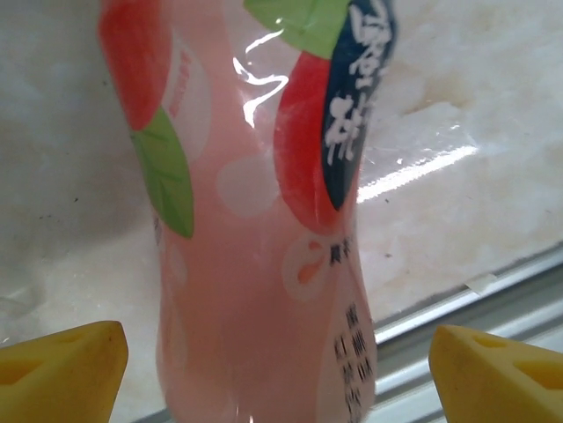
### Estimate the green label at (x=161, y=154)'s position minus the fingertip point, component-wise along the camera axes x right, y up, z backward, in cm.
(-2.2, 4.5, 3.0)

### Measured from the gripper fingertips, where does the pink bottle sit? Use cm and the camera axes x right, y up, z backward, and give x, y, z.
(-0.6, 5.4, 3.5)

